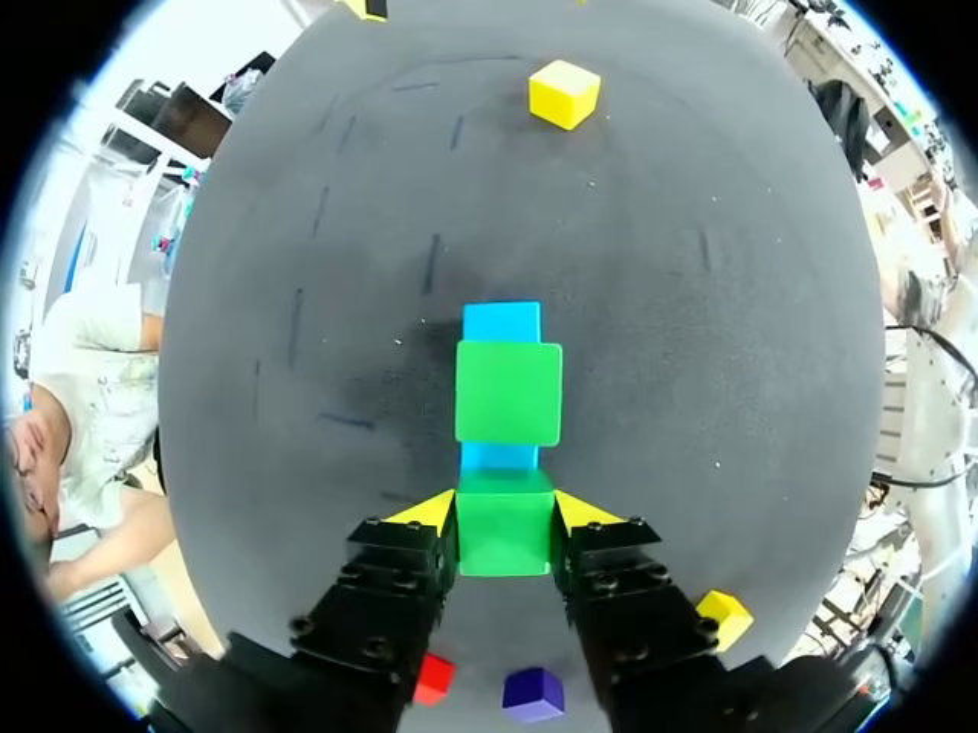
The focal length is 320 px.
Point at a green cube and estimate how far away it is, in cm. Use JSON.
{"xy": [508, 382], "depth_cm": 9.0}
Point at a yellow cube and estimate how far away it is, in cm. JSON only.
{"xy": [718, 607], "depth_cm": 12.3}
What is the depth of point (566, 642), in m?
0.145
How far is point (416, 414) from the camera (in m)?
0.154
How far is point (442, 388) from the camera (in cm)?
15.3
